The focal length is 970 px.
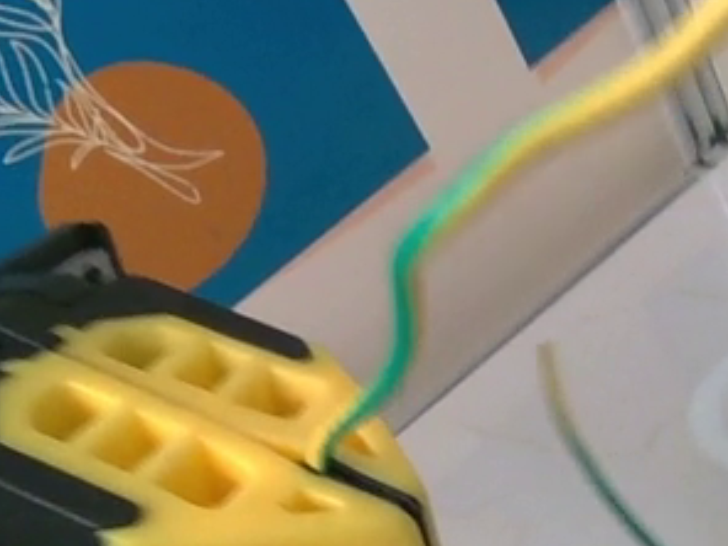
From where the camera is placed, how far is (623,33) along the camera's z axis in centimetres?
82.6

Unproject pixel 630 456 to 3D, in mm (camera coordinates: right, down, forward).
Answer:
(158, 109, 564)

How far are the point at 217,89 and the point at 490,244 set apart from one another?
10.27 inches

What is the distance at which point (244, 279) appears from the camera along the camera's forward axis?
0.721m

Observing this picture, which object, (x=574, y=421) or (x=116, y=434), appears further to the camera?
(x=574, y=421)

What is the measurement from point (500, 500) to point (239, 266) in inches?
10.26

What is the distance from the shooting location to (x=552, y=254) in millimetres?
839

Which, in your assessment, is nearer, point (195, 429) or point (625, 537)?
point (195, 429)

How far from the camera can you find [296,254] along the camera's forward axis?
0.735 meters

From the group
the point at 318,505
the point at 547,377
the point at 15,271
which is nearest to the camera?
the point at 318,505

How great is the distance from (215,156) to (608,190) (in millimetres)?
355

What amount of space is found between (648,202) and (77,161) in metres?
0.495

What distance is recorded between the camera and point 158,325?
0.496ft

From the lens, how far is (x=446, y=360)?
81.2cm

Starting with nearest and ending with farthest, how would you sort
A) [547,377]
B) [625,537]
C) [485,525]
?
[625,537] → [485,525] → [547,377]

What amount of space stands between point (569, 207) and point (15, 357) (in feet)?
2.404

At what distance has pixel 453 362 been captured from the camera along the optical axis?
32.07 inches

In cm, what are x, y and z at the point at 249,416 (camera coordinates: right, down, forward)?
(-1.6, 2.0, 13.5)

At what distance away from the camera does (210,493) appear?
12.9cm

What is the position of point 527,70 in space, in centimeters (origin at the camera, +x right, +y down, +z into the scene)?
(13.1, -16.0, 79.2)

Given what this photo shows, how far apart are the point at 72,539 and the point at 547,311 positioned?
645mm

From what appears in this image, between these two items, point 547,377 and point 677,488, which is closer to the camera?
point 677,488

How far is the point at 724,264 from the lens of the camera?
0.669 metres
